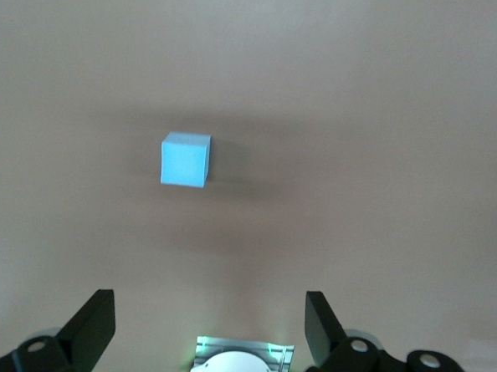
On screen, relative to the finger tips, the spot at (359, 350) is lower.
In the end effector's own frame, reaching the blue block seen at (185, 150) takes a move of 5.3 centimeters to the left, 7.0 centimeters up and 28.1 centimeters forward.
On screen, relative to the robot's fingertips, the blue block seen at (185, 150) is higher.
